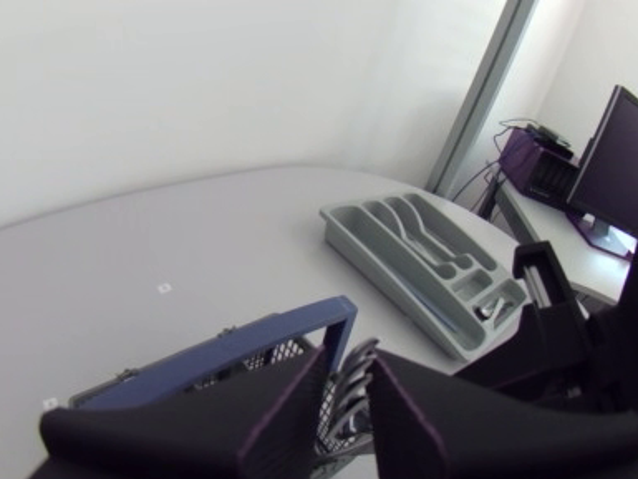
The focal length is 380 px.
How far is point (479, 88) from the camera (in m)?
0.830
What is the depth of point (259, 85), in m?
0.691
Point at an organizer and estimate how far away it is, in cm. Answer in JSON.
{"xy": [451, 287], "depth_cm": 62.3}
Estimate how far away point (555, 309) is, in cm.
13.7
